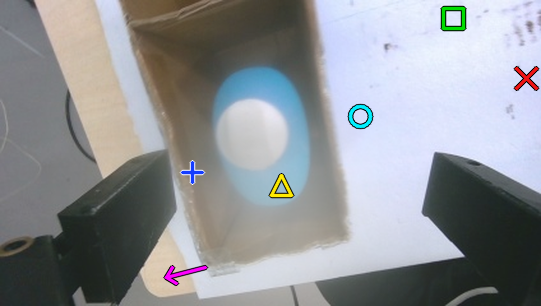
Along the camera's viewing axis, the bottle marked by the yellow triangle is 153 millimeters out.
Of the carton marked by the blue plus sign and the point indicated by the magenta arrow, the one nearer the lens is the carton marked by the blue plus sign.
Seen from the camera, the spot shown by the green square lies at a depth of 273 millimeters.
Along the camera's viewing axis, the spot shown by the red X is 277 millimeters out.
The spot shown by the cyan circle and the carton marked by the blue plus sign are 201 millimeters apart.
